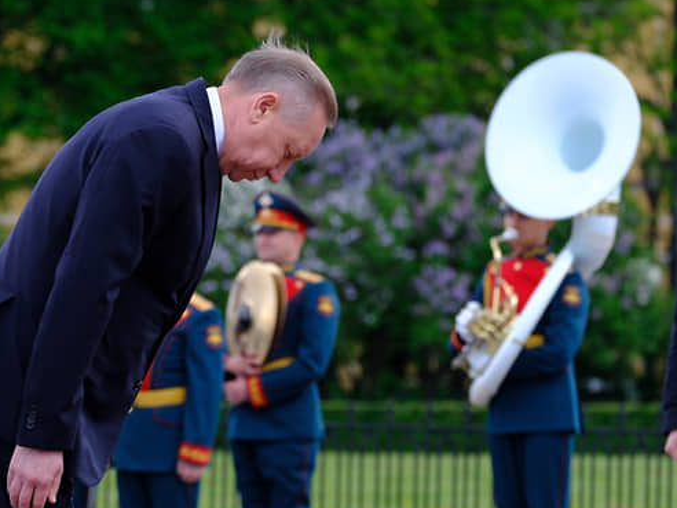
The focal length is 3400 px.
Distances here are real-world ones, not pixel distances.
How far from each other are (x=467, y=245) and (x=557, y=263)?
3086 cm

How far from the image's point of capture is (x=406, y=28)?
57.0m

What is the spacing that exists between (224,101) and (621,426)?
15.9m

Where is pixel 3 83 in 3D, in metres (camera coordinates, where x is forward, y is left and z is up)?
(55.81, 5.51, 2.81)

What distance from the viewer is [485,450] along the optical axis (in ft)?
97.5

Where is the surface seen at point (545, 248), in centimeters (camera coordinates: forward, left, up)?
(1747, -106, 3)

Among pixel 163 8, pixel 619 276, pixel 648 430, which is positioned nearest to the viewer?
pixel 648 430

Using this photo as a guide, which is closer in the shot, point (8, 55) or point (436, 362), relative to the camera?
point (436, 362)

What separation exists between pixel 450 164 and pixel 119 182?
4147 centimetres

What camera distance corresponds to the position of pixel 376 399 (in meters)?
46.9

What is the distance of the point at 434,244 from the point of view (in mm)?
47751

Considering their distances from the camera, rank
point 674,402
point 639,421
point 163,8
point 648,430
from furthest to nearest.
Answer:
point 163,8, point 639,421, point 648,430, point 674,402

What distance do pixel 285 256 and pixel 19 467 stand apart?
10.00 meters

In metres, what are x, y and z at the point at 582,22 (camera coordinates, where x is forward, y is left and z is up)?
(55.53, -3.98, 3.77)

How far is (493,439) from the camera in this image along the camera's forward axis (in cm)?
1700

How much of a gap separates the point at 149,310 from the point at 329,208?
1545 inches

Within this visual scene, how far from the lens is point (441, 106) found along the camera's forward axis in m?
54.9

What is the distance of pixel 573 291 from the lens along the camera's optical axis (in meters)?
17.0

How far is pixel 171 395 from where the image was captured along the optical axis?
17.3 metres

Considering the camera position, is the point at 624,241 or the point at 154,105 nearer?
the point at 154,105

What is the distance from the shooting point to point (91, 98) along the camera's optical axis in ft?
185

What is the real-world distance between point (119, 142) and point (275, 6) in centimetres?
5058

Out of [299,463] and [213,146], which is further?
[299,463]
